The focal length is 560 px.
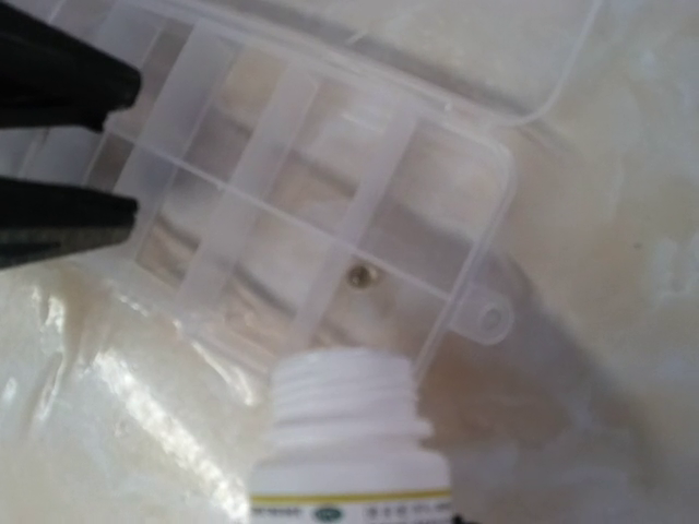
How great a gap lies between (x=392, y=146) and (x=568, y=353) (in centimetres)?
6.0

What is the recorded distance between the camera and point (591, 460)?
0.370ft

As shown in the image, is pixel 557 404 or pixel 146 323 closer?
pixel 557 404

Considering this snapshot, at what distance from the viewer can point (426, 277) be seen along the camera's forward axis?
0.402 ft

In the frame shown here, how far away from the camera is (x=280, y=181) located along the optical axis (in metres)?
0.131

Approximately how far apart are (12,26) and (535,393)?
127 mm

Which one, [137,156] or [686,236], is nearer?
[686,236]

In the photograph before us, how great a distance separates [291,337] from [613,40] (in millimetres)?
102

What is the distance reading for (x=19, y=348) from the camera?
0.145m

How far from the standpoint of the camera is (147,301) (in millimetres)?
136

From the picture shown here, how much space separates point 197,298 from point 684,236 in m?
0.114

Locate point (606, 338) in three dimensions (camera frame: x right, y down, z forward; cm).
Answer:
(5.7, 1.7, 11.4)

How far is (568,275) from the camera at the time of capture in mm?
116

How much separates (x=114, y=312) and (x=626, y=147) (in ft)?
0.428

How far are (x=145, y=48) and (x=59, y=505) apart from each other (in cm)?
12.9

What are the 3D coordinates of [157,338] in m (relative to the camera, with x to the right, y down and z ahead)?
(-0.047, 0.019, 0.135)

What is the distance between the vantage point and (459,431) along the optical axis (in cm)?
11.9

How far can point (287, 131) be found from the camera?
0.131m

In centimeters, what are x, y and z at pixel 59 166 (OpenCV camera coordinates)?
(-7.9, -2.7, 14.4)

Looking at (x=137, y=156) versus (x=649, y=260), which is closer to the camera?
(x=649, y=260)

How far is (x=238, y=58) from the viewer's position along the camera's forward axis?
0.135 m
